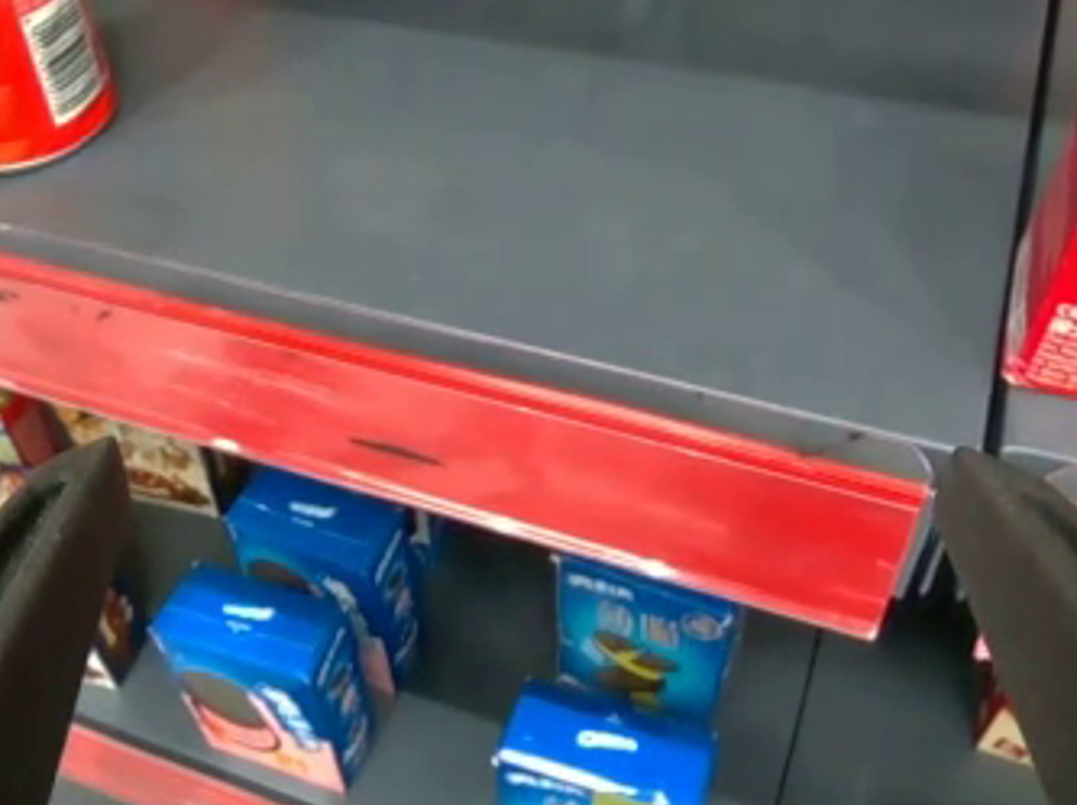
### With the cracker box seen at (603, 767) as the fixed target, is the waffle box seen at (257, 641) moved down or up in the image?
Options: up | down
down

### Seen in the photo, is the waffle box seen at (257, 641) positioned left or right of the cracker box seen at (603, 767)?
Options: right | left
left

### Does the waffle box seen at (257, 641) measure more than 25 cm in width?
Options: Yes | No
No

